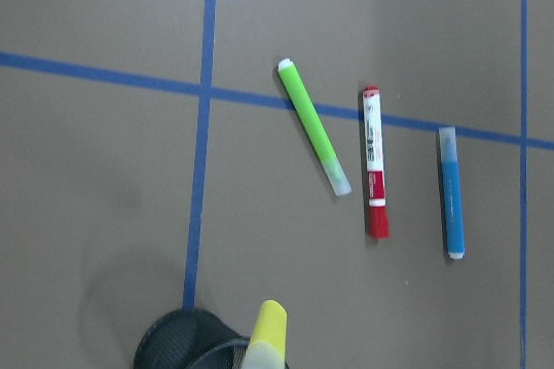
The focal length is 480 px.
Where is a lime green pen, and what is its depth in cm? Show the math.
Position in the image: (288, 72)
Edge pixels: (282, 61), (344, 194)
Size in pixels = √((344 - 282)² + (194 - 61)²) = 147 px
Actual size ≈ 13.5 cm
Depth = focal length · actual size / size in pixels = 480 · 13.5 / 147 = 44.1 cm
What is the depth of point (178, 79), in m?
0.398
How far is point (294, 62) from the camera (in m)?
0.443
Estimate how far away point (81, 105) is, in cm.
36.7
